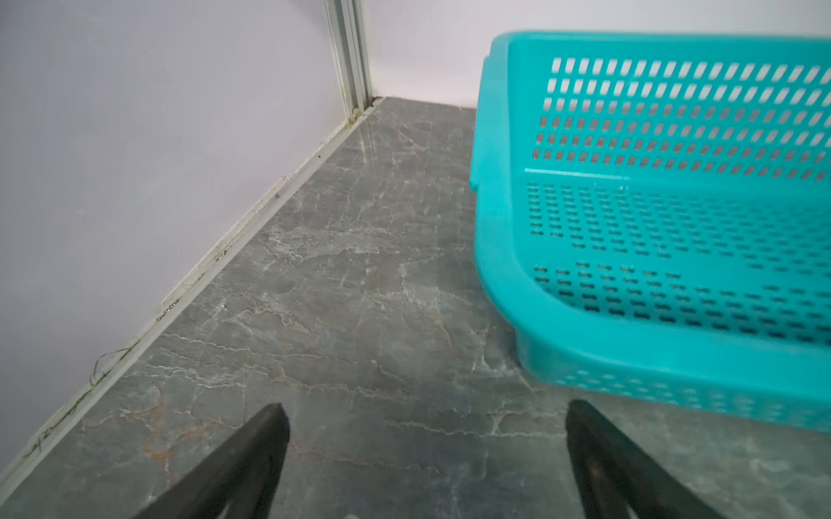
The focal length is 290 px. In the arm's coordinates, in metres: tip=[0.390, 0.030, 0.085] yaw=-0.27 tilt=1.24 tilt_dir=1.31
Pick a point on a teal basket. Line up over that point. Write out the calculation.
Teal basket: at (650, 179)
Spot straight below the gripper: (420, 472)
Error right in the image ~ 0.215 m
Error up in the image ~ 0.205 m
Image right, in the arm's axes = (cos(yaw), sin(yaw)) = (cos(-0.27), sin(-0.27)) = (0.964, -0.267)
Image up, in the arm's axes = (-sin(yaw), cos(yaw)) = (0.267, 0.964)
Move = error right * image right + error up * image up = 0.215 * (0.964, -0.267) + 0.205 * (0.267, 0.964) = (0.262, 0.140) m
Goal = tip + move = (0.390, 0.030) + (0.262, 0.140) = (0.652, 0.170) m
Distance to move = sqrt(0.262**2 + 0.140**2) = 0.297 m
Lined up before moving (within 0.02 m)? 0.297 >= 0.02, so no
